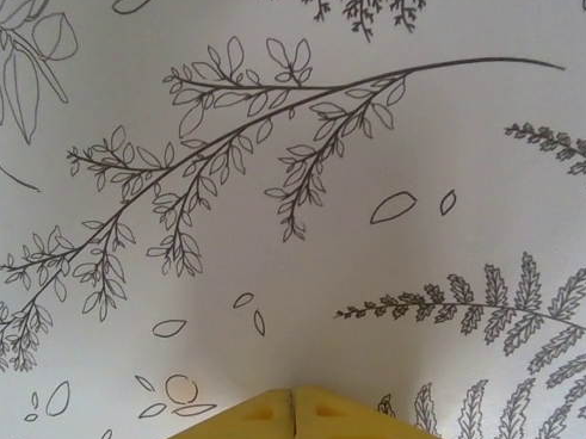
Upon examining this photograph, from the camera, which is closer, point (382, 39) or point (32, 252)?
point (382, 39)

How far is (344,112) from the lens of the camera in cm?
8.0

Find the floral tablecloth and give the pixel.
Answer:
[260, 127]

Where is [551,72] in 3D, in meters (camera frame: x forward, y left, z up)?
(0.073, -0.040, 0.023)

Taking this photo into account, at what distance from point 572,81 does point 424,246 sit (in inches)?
1.35

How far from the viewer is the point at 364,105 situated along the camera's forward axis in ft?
0.261

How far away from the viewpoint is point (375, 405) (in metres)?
0.090

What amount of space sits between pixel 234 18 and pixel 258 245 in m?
0.040

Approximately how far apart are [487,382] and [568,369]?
14 millimetres

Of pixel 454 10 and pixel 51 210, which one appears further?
pixel 51 210

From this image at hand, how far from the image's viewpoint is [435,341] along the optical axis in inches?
3.34

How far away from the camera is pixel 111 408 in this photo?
0.103 m

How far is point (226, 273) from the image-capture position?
0.091 metres

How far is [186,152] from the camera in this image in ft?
0.288

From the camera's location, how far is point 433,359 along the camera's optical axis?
8.5cm

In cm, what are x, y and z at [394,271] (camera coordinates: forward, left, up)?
(8.4, -1.8, -0.9)
